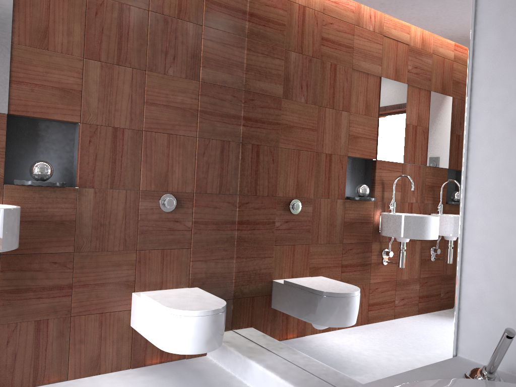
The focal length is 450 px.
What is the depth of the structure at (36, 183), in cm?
210.2
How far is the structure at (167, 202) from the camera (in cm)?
244.8
